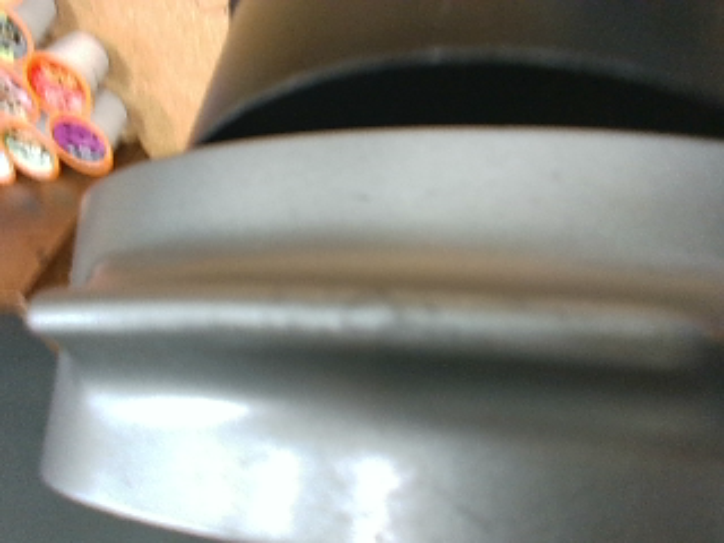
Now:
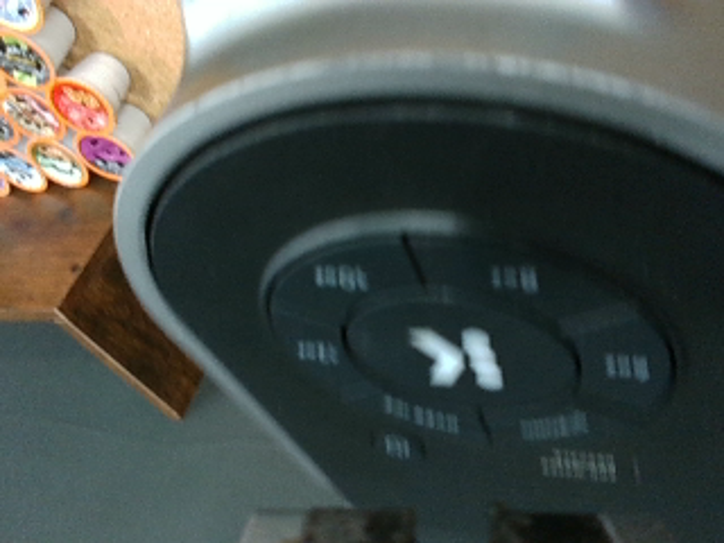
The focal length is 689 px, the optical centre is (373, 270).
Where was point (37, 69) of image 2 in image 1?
[15, 41]
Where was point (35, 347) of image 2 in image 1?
out of view
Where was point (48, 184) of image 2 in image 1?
[16, 173]
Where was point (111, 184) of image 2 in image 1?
[82, 177]
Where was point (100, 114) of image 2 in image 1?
[77, 94]
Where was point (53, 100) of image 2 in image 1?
[28, 77]
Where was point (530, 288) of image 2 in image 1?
moved
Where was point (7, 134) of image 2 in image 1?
out of view
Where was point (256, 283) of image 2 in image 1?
moved
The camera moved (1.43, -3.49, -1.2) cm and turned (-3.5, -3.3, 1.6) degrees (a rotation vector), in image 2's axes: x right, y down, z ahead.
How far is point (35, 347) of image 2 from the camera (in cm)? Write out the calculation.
In image 1: out of view, so can't triangulate
Estimated depth ≈ 67.8 cm
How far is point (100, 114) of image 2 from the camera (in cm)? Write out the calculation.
In image 1: (77, 94)
Lens distortion: small
Corrected for the turn = (77, 94) rotated by (3.5, 3.3, -1.6) degrees = (113, 61)
Parallax in y = 61 - 114 = -53 px
Pixels from centre = 61 - 270 = -209 px
Depth = (focal length · move down - pixels from centre · move ahead) / parallax = (689 · (-3.49) - (-209) · (-1.2)) / (-53) = (-2404.61 - 250.8) / (-53) = -2655.41 / (-53) = 50.1 cm
